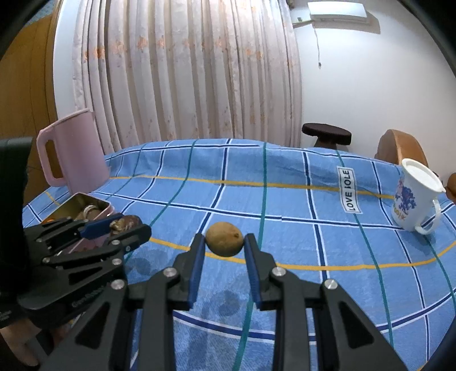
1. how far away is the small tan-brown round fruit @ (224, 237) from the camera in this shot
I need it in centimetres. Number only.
11.4
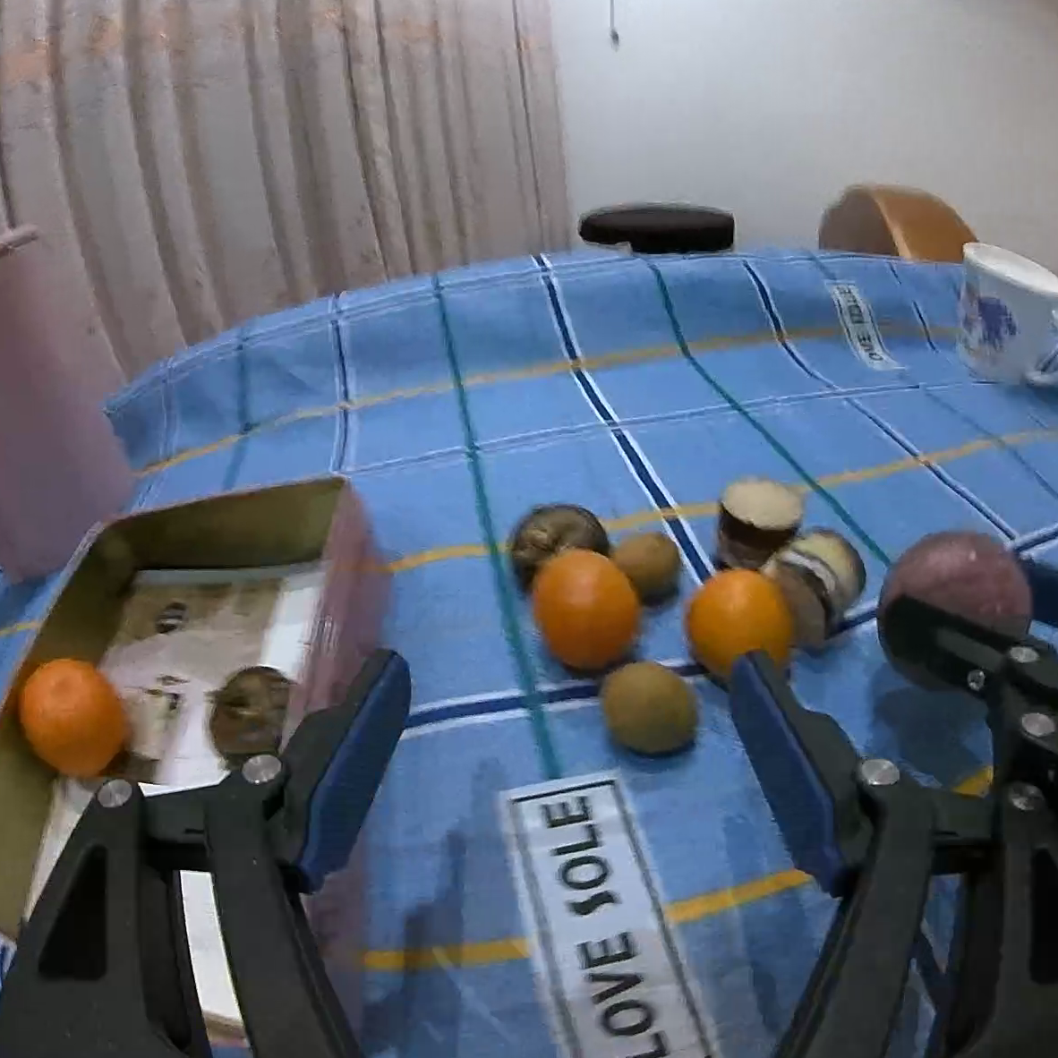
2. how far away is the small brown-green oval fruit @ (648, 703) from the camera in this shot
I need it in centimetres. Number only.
14.6
